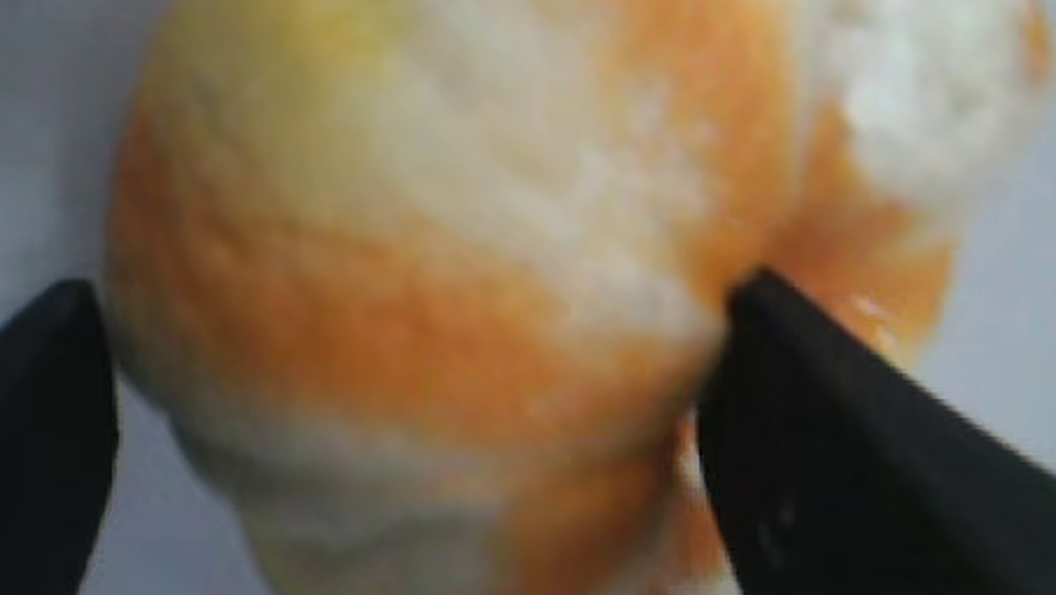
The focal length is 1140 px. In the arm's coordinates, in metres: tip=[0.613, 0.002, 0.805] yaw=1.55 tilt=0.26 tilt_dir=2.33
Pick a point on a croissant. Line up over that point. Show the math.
Croissant: pixel (516, 199)
Where the gripper would land: (416, 372)
Error right in the image ≈ 0.004 m
Error up in the image ≈ 0.025 m
Image right, in the arm's axes = (cos(yaw), sin(yaw)) = (cos(1.55), sin(1.55)) = (0.021, 1.000)
Image up, in the arm's axes = (-sin(yaw), cos(yaw)) = (-1.000, 0.021)
Move = error right × image right + error up × image up = 0.004 × (0.021, 1.000) + 0.025 × (-1.000, 0.021) = (-0.025, 0.005) m
Goal = tip + move = (0.613, 0.002) + (-0.025, 0.005) = (0.588, 0.007) m
Distance to move = √((-0.025)² + 0.005²) = 0.025 m
Already lined up (within 0.02 m)? 0.025 ≥ 0.02, so no
